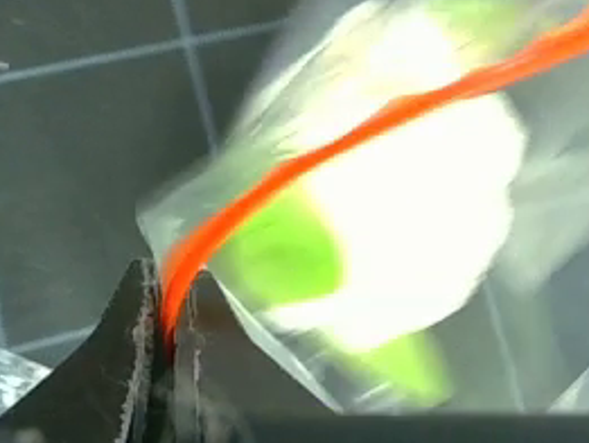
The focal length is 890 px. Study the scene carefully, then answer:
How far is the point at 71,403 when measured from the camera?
0.086 m

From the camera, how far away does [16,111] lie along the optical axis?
34.9 cm

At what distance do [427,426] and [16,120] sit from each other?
339 millimetres

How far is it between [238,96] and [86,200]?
0.080 meters

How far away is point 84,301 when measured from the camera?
1.159ft

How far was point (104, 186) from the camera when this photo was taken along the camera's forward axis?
35.9 cm

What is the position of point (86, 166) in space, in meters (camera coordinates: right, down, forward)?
(-0.086, -0.023, 0.358)

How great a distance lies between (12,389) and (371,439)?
1.087 feet

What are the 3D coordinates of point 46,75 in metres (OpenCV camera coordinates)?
(-0.102, -0.060, 0.355)

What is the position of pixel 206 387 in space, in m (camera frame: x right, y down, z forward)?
(-0.009, 0.017, 0.091)

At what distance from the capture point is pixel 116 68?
1.196 ft

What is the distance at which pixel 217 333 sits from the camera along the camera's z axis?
0.357 feet

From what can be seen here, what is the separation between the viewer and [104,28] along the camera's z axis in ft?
1.195

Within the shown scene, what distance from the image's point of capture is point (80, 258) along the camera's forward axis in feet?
1.161

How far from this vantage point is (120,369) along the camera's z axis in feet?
0.313
